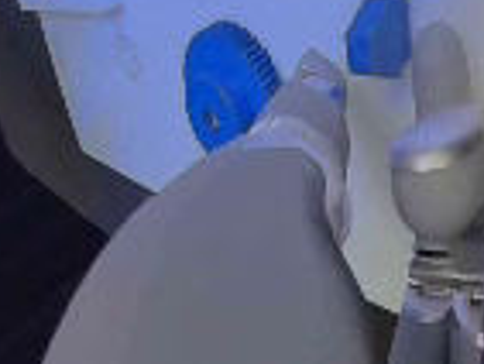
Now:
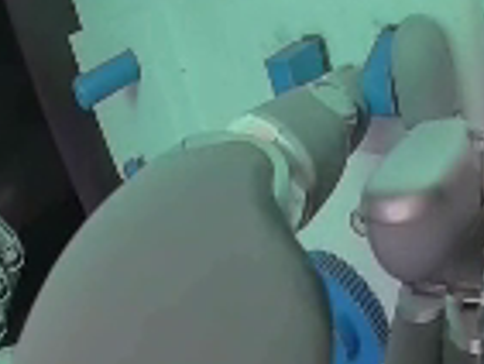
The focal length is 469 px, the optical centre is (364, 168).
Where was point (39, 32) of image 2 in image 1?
out of view
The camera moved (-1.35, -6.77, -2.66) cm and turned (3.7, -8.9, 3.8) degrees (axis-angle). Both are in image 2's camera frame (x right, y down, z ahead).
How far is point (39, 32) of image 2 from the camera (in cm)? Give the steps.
Match in image 1: out of view, so can't triangulate
Estimated depth ≈ 43.2 cm
